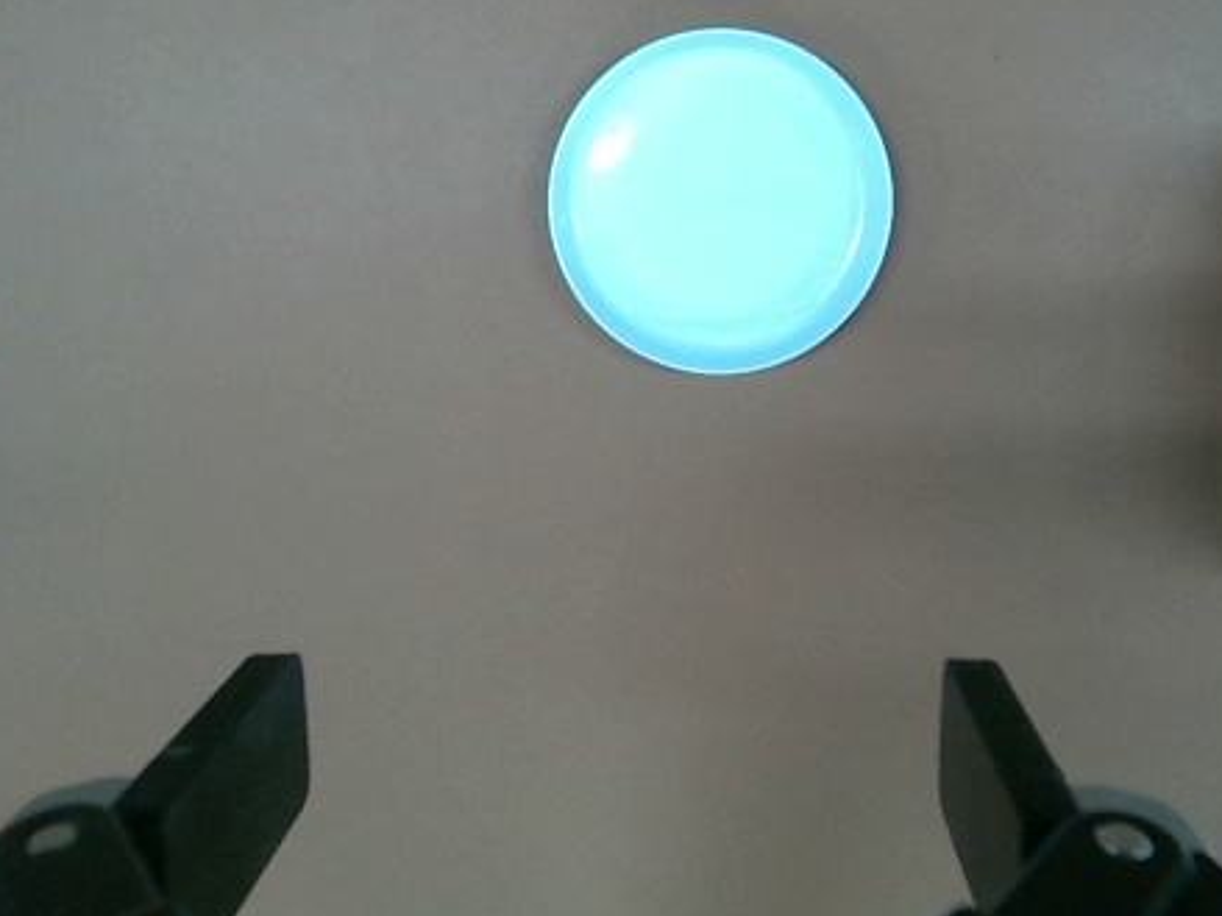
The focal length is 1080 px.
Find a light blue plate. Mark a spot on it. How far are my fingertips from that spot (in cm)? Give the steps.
Where the fingertips would meet: at (623, 720), depth ≈ 16.4 cm
Light blue plate: at (722, 176), depth ≈ 59.2 cm
Forward = object depth - fingertip depth = 59.2 - 16.4 = 42.8 cm
Right of the fingertips ≈ 2.8 cm
Down from the fingertips ≈ -13.7 cm
Straight-line distance = sqrt(forward^2 + right^2 + down^2) = sqrt(42.8^2 + 2.8^2 + (-13.7)^2) = 45.0 cm
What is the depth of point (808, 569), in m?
0.619
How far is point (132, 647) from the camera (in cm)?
63.3
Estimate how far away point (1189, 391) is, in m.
0.604
